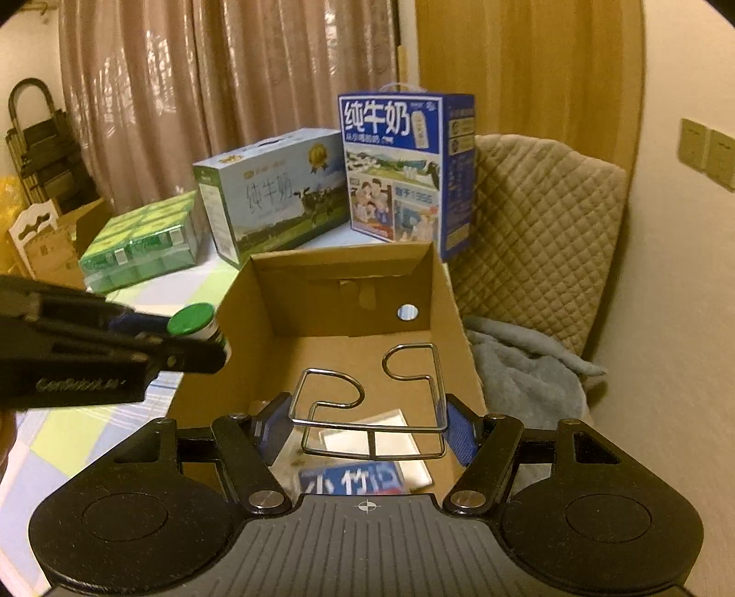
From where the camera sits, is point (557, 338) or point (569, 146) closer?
point (569, 146)

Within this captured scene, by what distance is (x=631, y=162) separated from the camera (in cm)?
53.6

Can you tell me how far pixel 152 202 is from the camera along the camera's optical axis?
1.529 meters

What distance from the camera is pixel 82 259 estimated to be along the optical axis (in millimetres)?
525

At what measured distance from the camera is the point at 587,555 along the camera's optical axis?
36mm

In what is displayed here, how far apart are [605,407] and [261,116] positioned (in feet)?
5.483

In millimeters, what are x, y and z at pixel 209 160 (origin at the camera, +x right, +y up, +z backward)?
(-279, 280, -519)

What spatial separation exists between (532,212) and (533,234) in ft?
0.157

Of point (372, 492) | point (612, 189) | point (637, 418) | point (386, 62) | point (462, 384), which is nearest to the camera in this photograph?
point (372, 492)

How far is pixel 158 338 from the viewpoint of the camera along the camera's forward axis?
0.136 metres

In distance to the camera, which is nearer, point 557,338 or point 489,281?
point 489,281

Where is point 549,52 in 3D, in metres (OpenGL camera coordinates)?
(0.343, 0.500, -0.433)

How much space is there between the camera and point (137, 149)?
4.356 feet

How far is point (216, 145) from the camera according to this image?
1281 millimetres

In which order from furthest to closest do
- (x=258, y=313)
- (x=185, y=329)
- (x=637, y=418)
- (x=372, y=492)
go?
(x=637, y=418) > (x=258, y=313) > (x=372, y=492) > (x=185, y=329)

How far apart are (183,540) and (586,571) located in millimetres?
64

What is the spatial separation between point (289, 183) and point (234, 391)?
40.3cm

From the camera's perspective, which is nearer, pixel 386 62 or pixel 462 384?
pixel 462 384

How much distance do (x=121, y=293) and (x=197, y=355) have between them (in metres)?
0.602

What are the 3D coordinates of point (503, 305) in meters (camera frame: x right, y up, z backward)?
(0.301, 0.027, -0.716)

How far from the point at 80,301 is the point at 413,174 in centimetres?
48.0

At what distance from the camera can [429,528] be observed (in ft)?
0.164

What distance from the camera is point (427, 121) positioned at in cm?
43.1
